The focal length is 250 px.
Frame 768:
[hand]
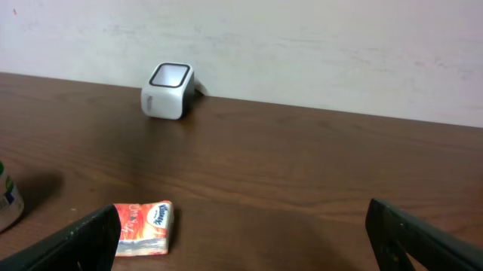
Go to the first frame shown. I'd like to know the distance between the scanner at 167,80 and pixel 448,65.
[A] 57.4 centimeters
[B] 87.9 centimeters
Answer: A
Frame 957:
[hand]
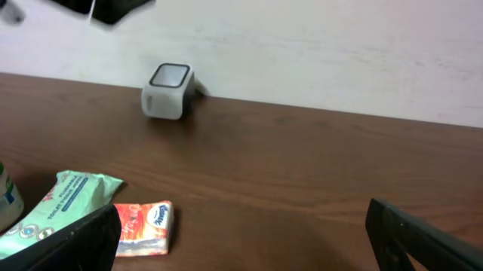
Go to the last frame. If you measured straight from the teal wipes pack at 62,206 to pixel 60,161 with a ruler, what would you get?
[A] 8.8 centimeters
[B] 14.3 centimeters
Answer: B
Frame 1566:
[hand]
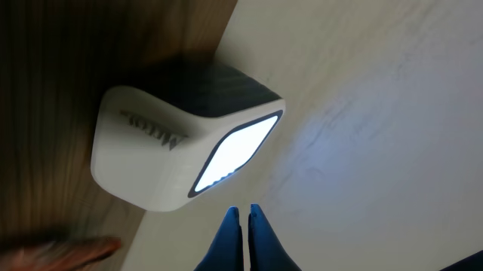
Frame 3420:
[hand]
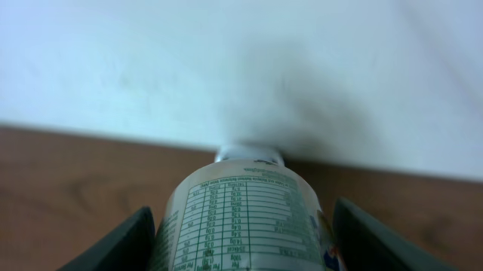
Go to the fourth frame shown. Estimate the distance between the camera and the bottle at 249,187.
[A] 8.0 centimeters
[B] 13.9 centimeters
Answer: A
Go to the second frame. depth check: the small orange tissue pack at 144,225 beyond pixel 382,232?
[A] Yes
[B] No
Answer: A
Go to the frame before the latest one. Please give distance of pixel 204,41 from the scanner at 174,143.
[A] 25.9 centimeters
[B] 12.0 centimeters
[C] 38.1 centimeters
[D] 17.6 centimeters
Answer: B
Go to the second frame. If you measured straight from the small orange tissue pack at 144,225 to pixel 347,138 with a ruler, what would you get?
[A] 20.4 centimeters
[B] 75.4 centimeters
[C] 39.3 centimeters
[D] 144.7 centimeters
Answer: C
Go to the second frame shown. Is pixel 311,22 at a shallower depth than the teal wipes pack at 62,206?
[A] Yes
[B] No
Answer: B
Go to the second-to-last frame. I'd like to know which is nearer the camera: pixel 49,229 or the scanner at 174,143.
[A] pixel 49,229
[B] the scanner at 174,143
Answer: B
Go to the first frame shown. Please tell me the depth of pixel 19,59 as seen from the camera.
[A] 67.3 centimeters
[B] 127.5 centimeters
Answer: A
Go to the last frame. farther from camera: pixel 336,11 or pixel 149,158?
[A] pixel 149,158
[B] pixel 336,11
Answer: A
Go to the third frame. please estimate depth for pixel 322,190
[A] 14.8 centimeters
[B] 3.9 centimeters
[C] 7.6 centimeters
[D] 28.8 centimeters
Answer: D
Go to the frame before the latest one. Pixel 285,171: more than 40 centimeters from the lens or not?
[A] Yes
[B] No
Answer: B
